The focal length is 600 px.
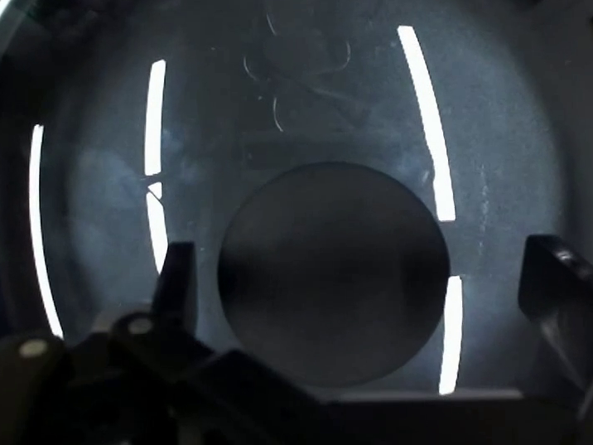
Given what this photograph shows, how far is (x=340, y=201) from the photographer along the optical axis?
149 mm

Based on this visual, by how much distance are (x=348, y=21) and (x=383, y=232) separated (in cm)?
13.5

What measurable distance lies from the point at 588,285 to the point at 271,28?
16.8 cm

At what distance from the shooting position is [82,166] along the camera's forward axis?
254 mm

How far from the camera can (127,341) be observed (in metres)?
0.106

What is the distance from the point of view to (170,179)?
0.261 m

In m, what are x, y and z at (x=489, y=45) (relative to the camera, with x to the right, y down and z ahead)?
(0.079, -0.072, 0.252)

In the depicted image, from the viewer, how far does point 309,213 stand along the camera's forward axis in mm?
150

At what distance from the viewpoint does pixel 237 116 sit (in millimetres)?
259

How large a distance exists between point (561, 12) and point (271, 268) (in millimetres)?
163

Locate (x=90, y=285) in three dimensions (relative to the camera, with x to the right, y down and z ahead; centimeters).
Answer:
(-9.1, 2.8, 26.3)

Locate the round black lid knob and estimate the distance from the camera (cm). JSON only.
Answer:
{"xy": [334, 276], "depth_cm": 15.0}

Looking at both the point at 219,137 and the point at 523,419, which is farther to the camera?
the point at 219,137

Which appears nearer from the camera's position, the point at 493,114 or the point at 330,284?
the point at 330,284

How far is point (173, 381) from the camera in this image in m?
0.094

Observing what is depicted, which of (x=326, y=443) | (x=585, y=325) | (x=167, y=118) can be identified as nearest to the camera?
(x=326, y=443)

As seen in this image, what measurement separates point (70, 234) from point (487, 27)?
0.195m

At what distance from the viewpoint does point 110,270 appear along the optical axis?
10.38 inches

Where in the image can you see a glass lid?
[282,102]
